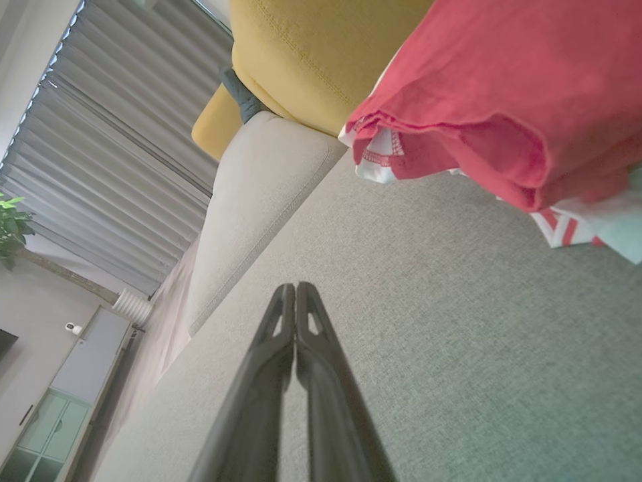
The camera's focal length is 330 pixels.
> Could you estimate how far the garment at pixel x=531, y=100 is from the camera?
around 10.6 centimeters
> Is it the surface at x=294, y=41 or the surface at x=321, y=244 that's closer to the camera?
the surface at x=321, y=244
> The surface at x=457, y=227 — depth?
around 20.5 centimeters
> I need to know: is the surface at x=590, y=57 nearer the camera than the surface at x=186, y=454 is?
yes
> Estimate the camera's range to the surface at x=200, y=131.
around 276.5 centimeters
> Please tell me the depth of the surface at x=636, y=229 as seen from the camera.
around 12.9 centimeters
